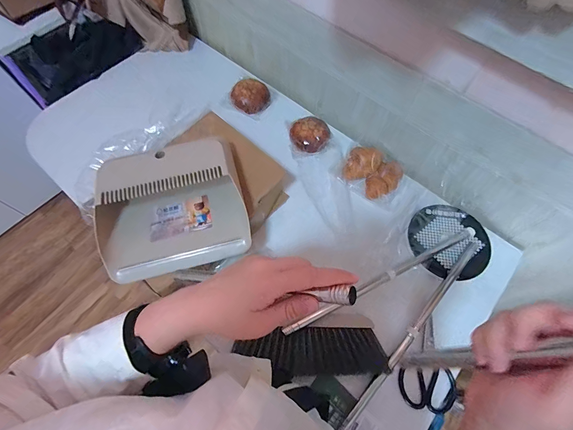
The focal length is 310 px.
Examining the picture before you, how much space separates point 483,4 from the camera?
0.415m

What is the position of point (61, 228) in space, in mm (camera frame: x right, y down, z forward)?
(-1037, 62, 1412)

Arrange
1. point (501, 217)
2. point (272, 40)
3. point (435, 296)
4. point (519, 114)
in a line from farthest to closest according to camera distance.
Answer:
1. point (272, 40)
2. point (501, 217)
3. point (435, 296)
4. point (519, 114)

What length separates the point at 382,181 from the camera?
2.389 feet

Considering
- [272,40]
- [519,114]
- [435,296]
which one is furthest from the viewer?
[272,40]

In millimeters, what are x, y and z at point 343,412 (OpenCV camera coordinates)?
(101, 354, 548)

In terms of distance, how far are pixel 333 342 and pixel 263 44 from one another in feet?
2.557

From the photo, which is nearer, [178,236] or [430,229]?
[178,236]

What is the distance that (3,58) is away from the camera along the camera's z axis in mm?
1031

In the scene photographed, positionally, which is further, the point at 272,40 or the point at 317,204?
the point at 272,40

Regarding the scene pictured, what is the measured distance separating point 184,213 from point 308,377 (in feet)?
1.277

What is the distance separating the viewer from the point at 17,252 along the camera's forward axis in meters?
1.339

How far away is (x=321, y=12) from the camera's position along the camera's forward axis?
25.58 inches

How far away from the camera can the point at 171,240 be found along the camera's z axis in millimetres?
579

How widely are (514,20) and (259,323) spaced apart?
19.62 inches

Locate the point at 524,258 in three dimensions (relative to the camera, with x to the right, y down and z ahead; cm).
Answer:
(55.8, 10.3, 72.0)

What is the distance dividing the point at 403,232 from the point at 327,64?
0.435 meters

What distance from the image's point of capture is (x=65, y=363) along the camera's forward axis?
0.285m

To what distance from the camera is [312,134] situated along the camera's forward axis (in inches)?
30.31

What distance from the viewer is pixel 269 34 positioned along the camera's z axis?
32.08 inches

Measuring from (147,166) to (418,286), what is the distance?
598 millimetres

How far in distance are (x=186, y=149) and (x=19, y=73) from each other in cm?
98.4

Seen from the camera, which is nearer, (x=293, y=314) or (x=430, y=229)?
(x=293, y=314)
